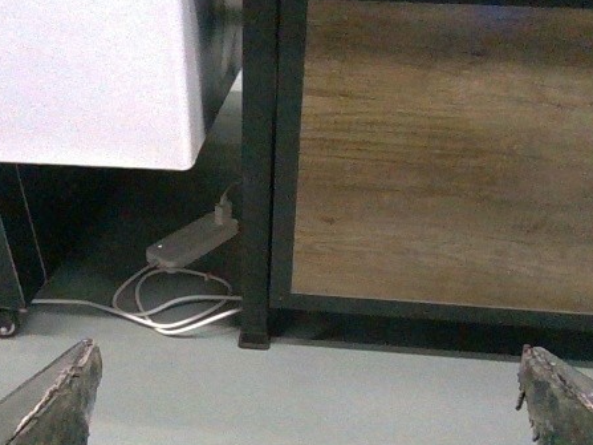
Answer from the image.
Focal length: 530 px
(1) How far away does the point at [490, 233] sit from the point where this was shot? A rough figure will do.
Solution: 71cm
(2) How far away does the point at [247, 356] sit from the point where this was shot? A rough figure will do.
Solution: 82cm
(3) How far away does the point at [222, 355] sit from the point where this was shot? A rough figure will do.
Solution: 83cm
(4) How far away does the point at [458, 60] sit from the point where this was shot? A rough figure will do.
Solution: 60cm
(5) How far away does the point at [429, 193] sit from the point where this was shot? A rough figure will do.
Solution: 69cm
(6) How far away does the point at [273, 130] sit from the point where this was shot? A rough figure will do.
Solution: 66cm
